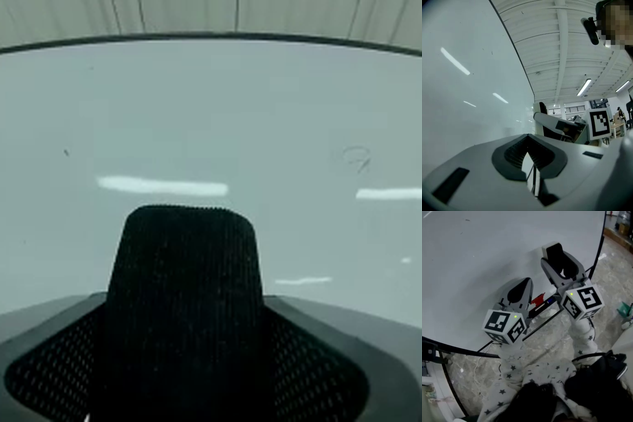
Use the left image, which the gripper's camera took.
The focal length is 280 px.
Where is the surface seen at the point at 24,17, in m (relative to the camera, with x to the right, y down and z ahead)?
(-1.094, -1.103, 1.157)

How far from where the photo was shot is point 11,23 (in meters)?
1.166

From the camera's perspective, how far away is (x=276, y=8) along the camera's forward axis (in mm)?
1257

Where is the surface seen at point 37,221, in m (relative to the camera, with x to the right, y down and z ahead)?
(-0.167, 0.015, 0.242)

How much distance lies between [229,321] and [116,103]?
12.25 inches

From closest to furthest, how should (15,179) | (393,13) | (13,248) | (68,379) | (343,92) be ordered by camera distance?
1. (68,379)
2. (13,248)
3. (15,179)
4. (343,92)
5. (393,13)

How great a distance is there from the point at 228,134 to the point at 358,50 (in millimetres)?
309

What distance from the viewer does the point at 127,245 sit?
3.80 inches

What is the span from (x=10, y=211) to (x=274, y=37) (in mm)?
455

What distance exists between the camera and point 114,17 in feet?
4.095

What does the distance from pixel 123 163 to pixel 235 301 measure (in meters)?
0.223

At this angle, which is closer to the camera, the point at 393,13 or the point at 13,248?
the point at 13,248

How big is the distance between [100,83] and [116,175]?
16.6 centimetres

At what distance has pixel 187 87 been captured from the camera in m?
0.334

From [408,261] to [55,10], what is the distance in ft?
5.979

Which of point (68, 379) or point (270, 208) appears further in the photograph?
point (270, 208)

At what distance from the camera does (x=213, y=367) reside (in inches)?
3.30

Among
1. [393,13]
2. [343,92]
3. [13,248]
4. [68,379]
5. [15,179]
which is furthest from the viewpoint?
[393,13]

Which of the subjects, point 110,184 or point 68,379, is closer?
point 68,379

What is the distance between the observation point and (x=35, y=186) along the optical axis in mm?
260

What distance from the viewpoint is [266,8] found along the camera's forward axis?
1258 millimetres

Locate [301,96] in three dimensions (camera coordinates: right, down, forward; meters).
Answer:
(0.120, -0.144, 0.330)

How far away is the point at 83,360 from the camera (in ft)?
0.266
